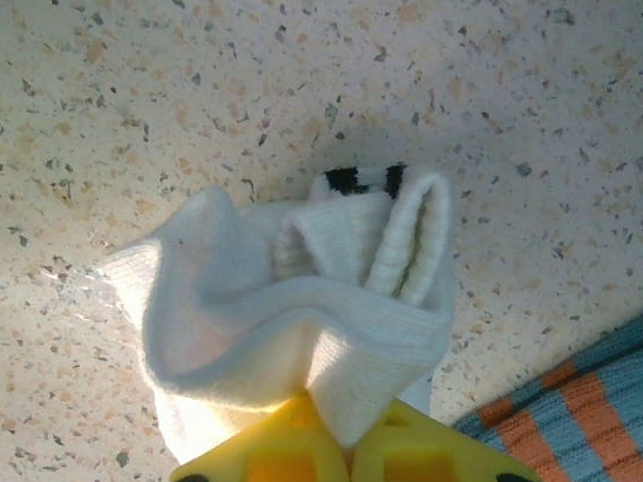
Q1. Quick sanity check: the grey-blue sock at <624, 402> more than 300 mm out from the camera? (yes/no)
A1. No

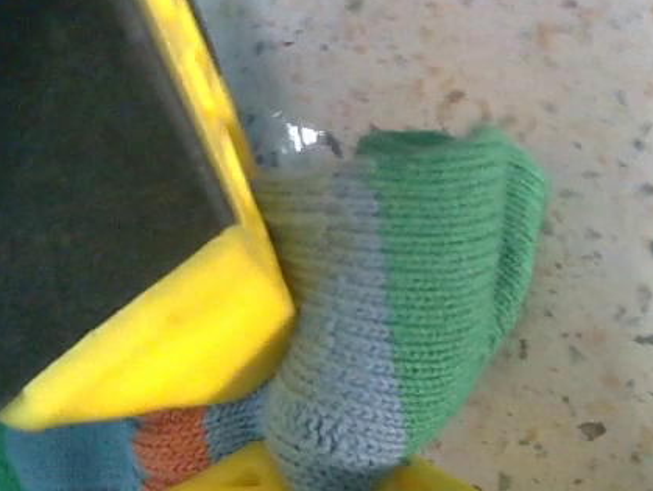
Q2. Quick sanity check: the sock at <421, 267> more than 200 mm out from the camera? (yes/no)
A2. No

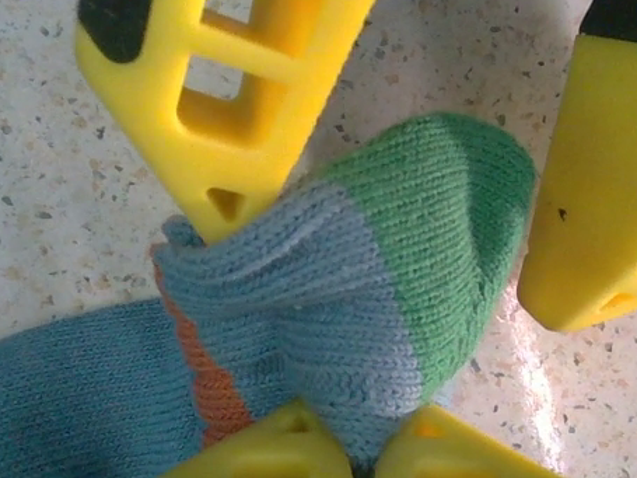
Q3. Quick sanity check: the surface at <465, 464> more than 130 mm out from the camera? (yes/no)
A3. No

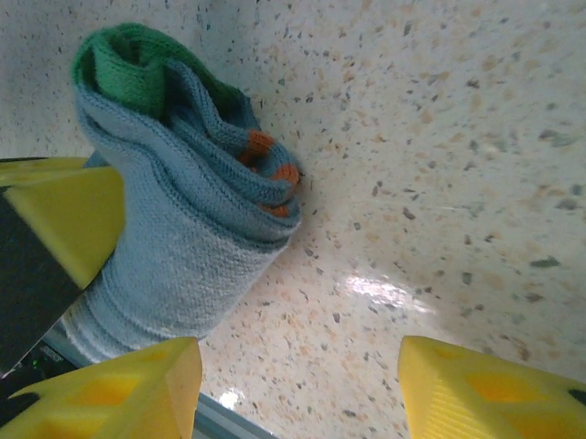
Q4. Quick sanity check: the surface at <524, 249> more than 190 mm out from the camera? (yes/no)
A4. No

